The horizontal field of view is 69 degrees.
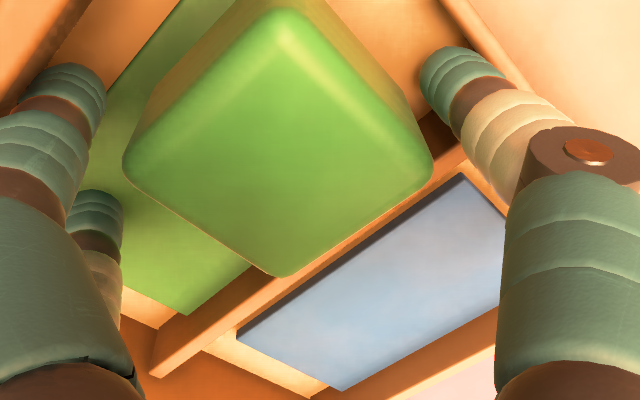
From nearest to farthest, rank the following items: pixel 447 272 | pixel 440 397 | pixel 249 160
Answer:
pixel 249 160 < pixel 447 272 < pixel 440 397

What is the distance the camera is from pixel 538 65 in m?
0.135

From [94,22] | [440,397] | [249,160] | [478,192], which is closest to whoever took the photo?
[249,160]

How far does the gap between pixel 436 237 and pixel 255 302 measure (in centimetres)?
6.3

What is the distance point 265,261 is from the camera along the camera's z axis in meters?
0.109

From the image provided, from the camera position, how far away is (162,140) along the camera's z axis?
0.088 meters

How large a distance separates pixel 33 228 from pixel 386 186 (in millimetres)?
63

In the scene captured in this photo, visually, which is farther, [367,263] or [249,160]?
[367,263]

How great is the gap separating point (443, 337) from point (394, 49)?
122mm

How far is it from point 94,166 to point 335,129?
77 mm

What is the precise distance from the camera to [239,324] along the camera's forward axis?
188 millimetres

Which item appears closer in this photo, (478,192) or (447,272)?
(478,192)

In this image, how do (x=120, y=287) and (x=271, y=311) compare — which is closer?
(x=120, y=287)

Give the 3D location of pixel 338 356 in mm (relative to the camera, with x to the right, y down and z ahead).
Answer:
(8, 65, 196)

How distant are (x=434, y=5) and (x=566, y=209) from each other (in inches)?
2.77

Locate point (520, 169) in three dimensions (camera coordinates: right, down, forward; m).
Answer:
(0.035, -0.005, 0.081)

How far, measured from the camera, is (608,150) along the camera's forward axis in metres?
0.074

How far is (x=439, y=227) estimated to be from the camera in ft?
0.503

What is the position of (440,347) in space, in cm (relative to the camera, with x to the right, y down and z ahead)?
(4.9, 6.0, 19.0)

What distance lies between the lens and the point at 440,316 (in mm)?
184

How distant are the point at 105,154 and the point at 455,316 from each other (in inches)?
5.43

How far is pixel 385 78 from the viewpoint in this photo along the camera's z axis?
110 millimetres

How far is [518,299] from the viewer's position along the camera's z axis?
0.187 ft
